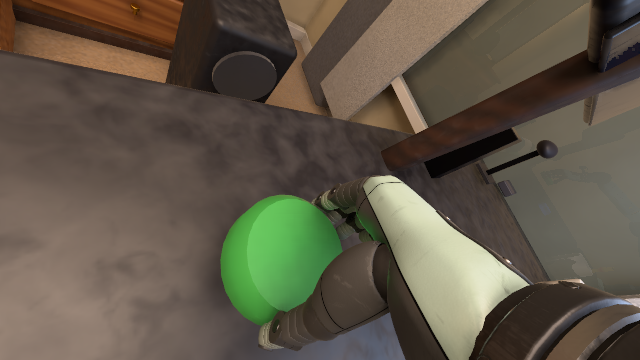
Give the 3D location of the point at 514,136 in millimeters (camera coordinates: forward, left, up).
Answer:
(481, -394, 88)

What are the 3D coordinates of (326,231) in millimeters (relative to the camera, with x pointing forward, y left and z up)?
(199, -5, -43)

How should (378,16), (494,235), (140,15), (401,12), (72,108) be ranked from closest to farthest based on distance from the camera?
1. (72,108)
2. (494,235)
3. (140,15)
4. (401,12)
5. (378,16)

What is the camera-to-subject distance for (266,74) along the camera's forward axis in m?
0.751

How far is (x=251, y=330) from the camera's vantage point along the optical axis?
0.215m

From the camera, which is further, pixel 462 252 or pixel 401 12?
pixel 401 12

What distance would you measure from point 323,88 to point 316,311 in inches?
65.83

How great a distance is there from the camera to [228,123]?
0.968 feet

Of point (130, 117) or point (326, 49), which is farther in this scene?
point (326, 49)

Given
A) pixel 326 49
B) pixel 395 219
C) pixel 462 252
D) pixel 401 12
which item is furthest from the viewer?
pixel 326 49

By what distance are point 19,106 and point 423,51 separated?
1.307m

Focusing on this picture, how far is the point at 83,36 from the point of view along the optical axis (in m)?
0.960

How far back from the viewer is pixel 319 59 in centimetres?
170.2

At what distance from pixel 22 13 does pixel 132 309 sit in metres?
1.319

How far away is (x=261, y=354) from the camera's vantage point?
0.696 ft

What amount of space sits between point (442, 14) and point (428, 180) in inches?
35.96

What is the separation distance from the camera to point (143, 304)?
0.586ft

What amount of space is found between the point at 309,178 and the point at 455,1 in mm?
1179

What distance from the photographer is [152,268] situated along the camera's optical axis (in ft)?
0.626

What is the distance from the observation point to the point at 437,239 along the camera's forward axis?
0.082m

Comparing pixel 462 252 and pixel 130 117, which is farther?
pixel 130 117

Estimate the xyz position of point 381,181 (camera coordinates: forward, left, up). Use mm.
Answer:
(129, -34, -1)

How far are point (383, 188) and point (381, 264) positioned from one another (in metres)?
0.042
